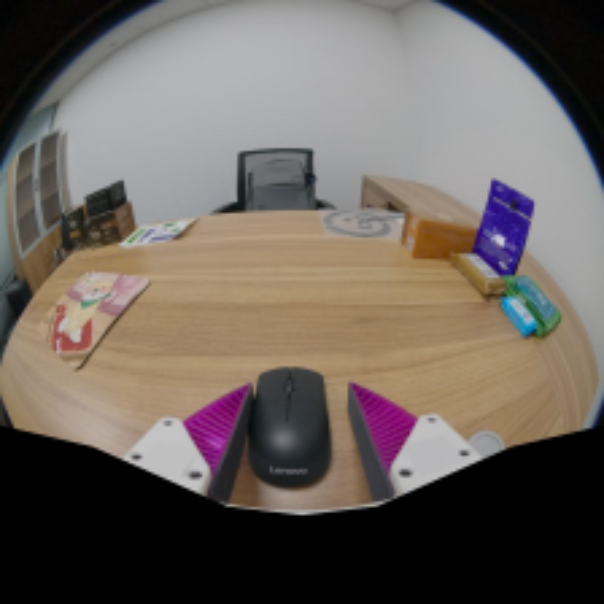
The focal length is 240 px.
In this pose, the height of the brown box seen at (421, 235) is 7.5 cm.
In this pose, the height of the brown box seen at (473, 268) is 3.1 cm.
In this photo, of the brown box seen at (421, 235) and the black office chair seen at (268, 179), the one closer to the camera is the brown box.
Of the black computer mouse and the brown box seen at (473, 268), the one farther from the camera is the brown box.
